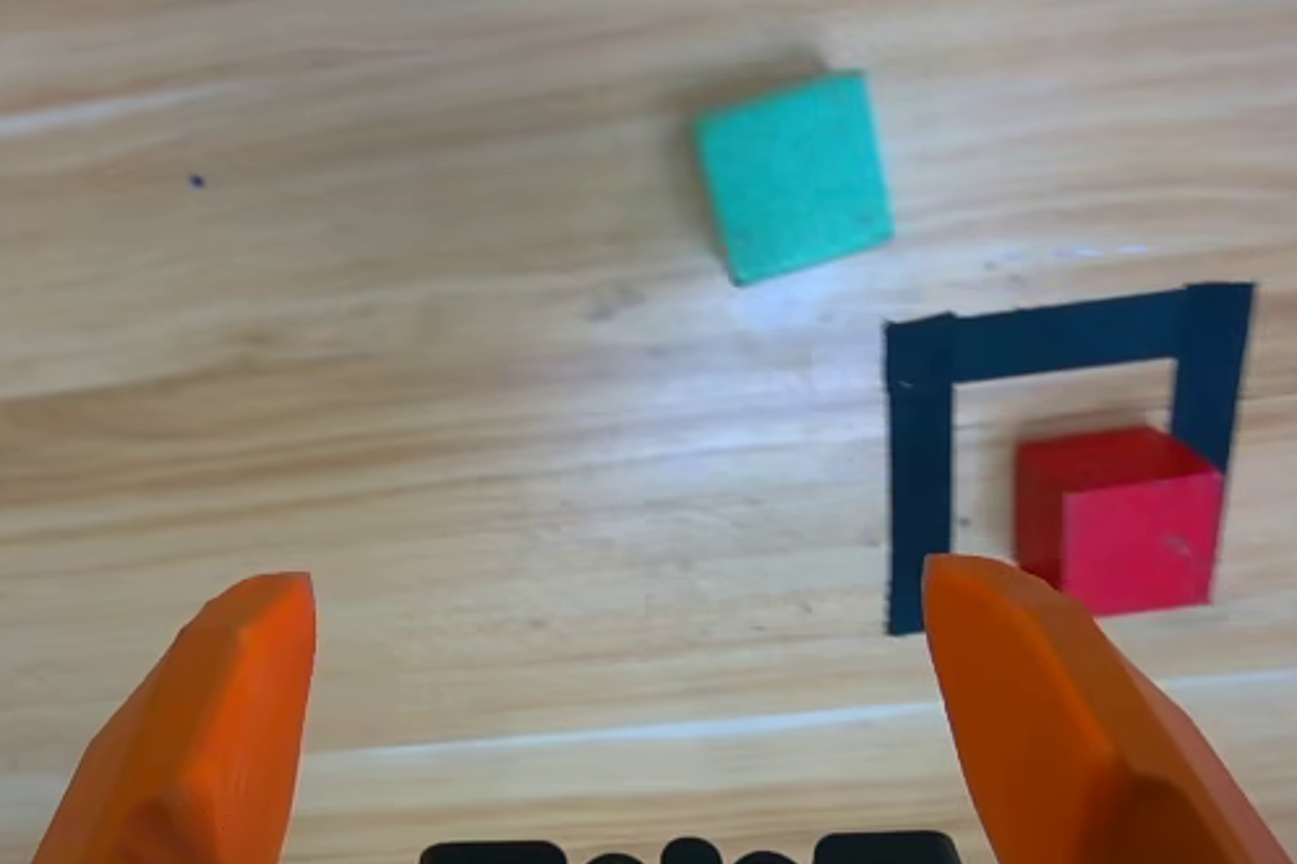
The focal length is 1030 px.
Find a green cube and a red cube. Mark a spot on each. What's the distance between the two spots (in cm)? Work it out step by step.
Green cube: pixel (789, 157), depth ≈ 24.1 cm
Red cube: pixel (1115, 505), depth ≈ 27.1 cm
Offset in the image plane ≈ 12.3 cm
Depth offset = 27.1 − 24.1 = 3.0 cm
Total distance = √(offset in the image plane² + depth offset²) = √(12.3² + 3.0²) = 12.7 cm
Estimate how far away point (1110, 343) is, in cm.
29.4
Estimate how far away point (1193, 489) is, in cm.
26.8
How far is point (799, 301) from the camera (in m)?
0.29
